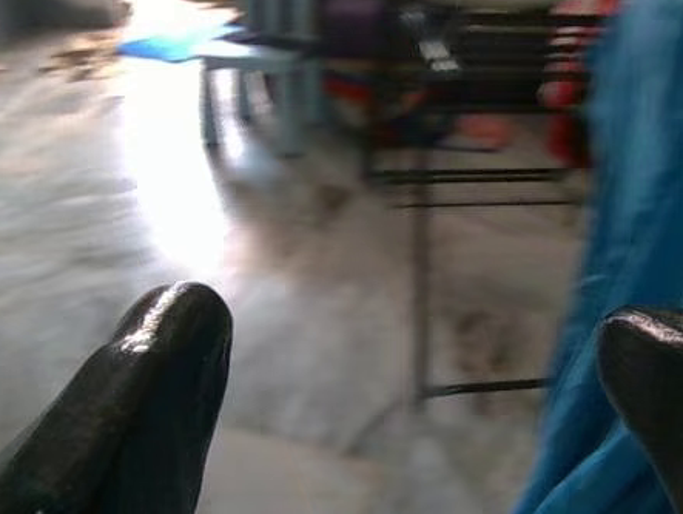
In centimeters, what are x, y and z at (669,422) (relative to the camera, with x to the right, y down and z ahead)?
(4.5, 2.3, 8.3)

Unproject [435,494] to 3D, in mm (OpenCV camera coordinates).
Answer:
(147, 370, 962)

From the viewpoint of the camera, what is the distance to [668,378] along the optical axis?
0.081 meters

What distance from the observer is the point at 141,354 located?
0.076m

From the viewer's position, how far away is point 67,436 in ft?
0.208

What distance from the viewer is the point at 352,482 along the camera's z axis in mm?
977

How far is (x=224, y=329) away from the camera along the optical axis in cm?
10.0

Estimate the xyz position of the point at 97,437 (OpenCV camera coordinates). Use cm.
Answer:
(-2.4, 1.8, 6.4)

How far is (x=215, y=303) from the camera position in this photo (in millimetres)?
102

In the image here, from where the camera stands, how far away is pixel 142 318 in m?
0.093

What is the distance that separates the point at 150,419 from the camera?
0.071 m

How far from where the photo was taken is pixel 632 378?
9.1cm
